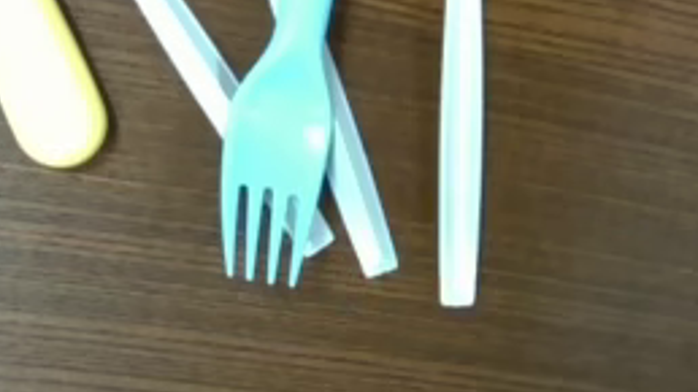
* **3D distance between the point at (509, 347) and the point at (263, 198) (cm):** 7.3
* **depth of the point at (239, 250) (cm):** 21.5
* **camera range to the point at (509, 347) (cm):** 22.4
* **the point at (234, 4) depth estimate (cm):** 22.1
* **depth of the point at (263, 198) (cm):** 21.5
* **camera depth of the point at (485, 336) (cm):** 22.3
